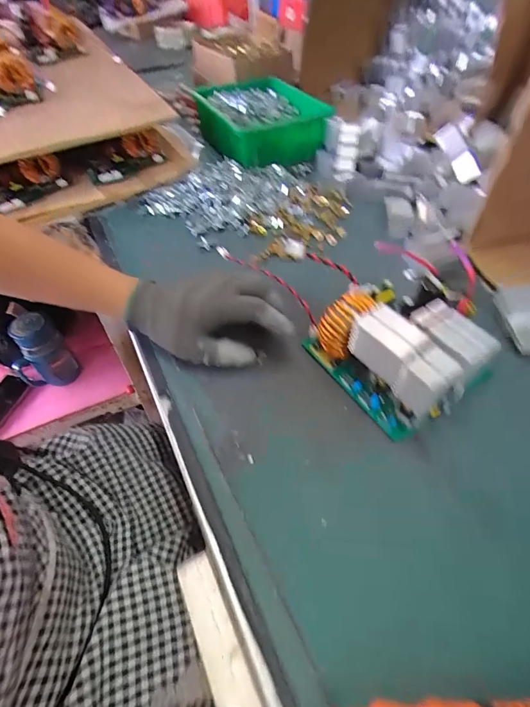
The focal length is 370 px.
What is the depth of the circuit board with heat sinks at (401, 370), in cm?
31.8
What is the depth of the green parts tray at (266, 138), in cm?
65.5
